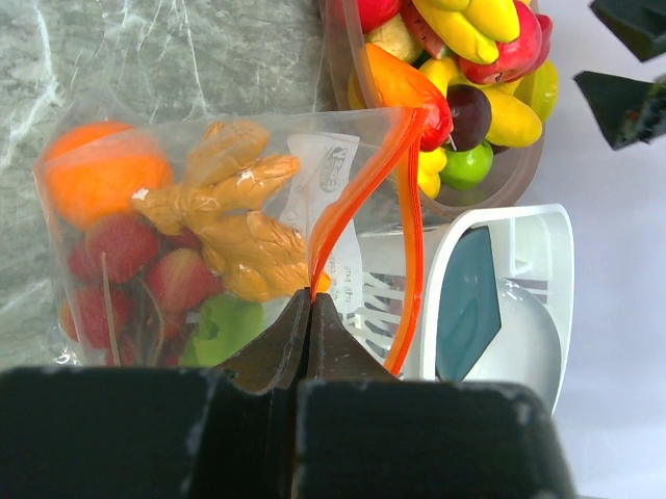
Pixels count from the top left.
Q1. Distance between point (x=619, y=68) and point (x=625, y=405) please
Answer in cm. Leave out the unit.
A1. 52.2

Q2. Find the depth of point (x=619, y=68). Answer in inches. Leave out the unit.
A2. 23.4

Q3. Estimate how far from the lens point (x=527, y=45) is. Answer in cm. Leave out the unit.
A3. 38.7

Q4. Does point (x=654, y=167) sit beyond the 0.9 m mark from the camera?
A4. no

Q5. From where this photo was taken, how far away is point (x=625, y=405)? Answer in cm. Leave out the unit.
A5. 64.3

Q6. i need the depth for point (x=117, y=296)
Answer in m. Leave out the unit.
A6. 0.240

